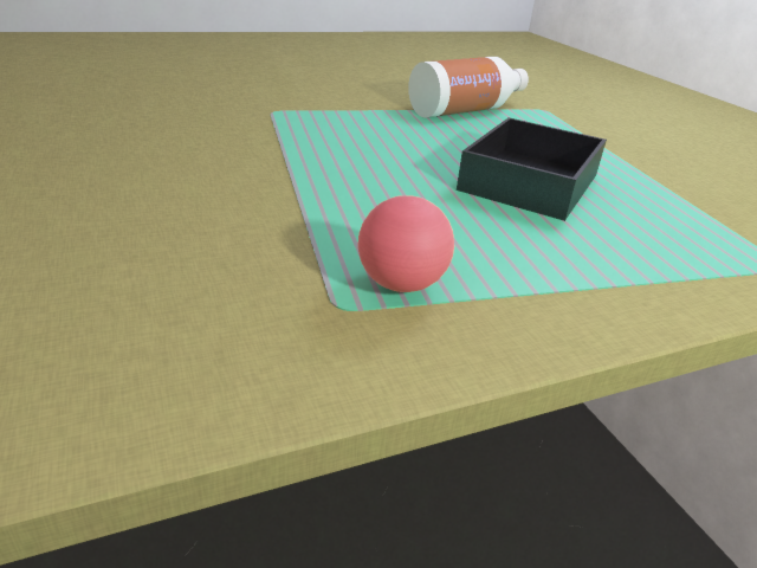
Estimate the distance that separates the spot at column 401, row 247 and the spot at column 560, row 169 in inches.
13 inches
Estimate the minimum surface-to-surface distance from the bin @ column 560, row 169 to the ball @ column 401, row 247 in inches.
6 inches
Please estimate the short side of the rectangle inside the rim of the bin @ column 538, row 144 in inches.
4 inches
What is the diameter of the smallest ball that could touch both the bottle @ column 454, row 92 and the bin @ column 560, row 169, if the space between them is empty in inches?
4 inches
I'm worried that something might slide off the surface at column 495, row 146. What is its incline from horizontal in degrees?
90°
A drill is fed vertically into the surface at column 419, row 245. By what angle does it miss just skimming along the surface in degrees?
28°
